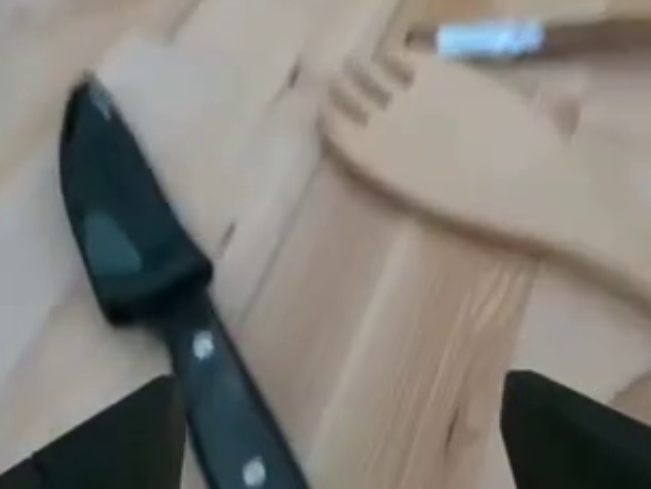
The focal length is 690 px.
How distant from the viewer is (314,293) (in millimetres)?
210

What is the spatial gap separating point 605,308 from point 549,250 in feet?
0.08

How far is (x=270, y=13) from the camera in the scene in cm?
28.5

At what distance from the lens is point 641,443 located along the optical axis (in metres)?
0.08

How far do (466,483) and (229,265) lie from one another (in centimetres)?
9.4

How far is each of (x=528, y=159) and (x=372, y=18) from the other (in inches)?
3.59

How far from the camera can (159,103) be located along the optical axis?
0.25m

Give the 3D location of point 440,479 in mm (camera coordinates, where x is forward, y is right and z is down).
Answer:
(179, 30, 61)

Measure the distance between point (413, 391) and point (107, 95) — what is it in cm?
15.2

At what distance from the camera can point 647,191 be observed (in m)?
0.24

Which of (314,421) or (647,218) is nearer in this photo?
(314,421)

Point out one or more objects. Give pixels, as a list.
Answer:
- black-handled knife (186, 361)

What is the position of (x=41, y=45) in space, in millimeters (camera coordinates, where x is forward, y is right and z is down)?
(271, -112, -78)

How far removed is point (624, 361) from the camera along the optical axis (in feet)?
0.65

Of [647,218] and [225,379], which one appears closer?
[225,379]

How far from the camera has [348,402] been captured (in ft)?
0.62

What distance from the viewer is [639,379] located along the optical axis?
0.20 meters

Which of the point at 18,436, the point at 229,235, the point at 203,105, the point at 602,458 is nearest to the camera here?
the point at 602,458
